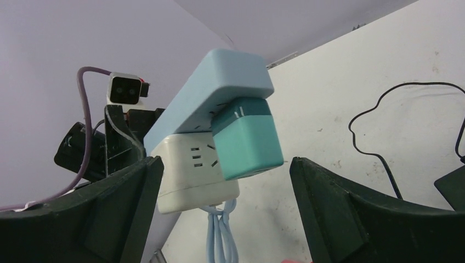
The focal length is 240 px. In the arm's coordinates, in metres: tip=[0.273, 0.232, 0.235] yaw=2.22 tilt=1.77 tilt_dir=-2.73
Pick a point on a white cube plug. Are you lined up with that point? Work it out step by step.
White cube plug: at (190, 175)
Going straight down, the gripper lands at: (225, 160)
Offset right in the image: about -0.038 m
Offset up in the image: about 0.015 m (measured in the arm's xy plane; from this camera angle, the point appears below the landing spot)
Image right, in the arm's axes = (cos(yaw), sin(yaw)) = (cos(2.22), sin(2.22)) = (-0.605, 0.797)
Image up, in the arm's axes = (-sin(yaw), cos(yaw)) = (-0.797, -0.605)
Move = offset right * image right + offset up * image up = -0.038 * (-0.605, 0.797) + 0.015 * (-0.797, -0.605) = (0.011, -0.039) m
New position = tip + move = (0.273, 0.232) + (0.011, -0.039) = (0.284, 0.193) m
Length of the move = sqrt(0.011^2 + (-0.039)^2) = 0.041 m
Lined up (within 0.02 m)? 0.041 >= 0.02, so no
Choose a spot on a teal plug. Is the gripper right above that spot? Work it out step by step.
Teal plug: at (247, 139)
Going straight down, the gripper lands at: (225, 160)
Offset right in the image: about 0.025 m
Offset up in the image: about -0.012 m (measured in the arm's xy plane; from this camera angle, the point appears above the landing spot)
Image right, in the arm's axes = (cos(yaw), sin(yaw)) = (cos(2.22), sin(2.22)) = (-0.605, 0.797)
Image up, in the arm's axes = (-sin(yaw), cos(yaw)) = (-0.797, -0.605)
Move = offset right * image right + offset up * image up = 0.025 * (-0.605, 0.797) + (-0.012) * (-0.797, -0.605) = (-0.006, 0.027) m
New position = tip + move = (0.273, 0.232) + (-0.006, 0.027) = (0.267, 0.259) m
Length of the move = sqrt((-0.006)^2 + 0.027^2) = 0.028 m
Lined up (within 0.02 m)? 0.028 >= 0.02, so no
